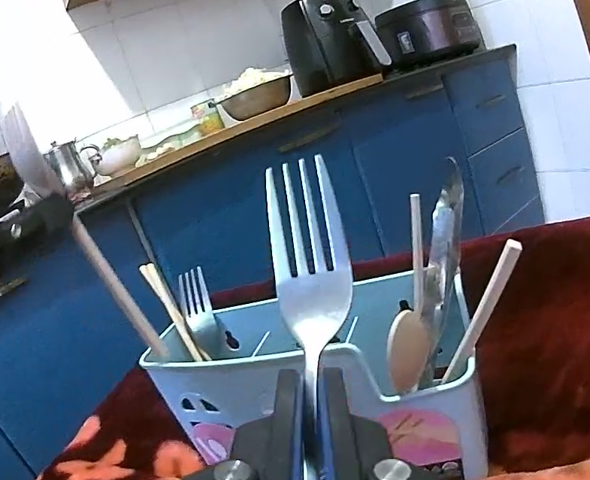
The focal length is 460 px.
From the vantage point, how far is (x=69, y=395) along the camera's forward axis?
0.666 metres

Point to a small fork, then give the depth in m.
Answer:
[198, 303], 0.316 m

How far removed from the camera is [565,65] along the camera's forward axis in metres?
1.164

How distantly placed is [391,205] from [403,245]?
101 mm

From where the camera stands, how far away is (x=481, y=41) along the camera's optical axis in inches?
51.52

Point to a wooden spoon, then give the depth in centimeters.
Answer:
(409, 341), 17.4 centimeters

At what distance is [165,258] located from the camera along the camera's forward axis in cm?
75.4

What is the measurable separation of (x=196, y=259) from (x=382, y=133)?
0.511m

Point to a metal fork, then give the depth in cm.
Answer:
(314,310), 13.3 cm

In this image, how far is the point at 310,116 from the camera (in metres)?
0.897

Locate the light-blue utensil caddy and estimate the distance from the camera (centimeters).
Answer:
[443, 408], 20.7 centimeters

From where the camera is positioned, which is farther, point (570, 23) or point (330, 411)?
point (570, 23)

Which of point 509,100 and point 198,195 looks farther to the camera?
point 509,100

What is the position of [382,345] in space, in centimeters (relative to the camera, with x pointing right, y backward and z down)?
(5.2, -26.9, 6.3)

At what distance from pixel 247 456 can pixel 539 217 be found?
1.602 meters

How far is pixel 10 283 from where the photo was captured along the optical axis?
0.608 meters

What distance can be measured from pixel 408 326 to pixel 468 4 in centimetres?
151.0

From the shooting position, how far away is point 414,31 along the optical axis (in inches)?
49.58

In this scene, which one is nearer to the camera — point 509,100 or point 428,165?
point 428,165

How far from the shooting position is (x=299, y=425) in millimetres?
97

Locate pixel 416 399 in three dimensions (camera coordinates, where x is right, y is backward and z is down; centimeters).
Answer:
(5.9, -20.7, 7.7)
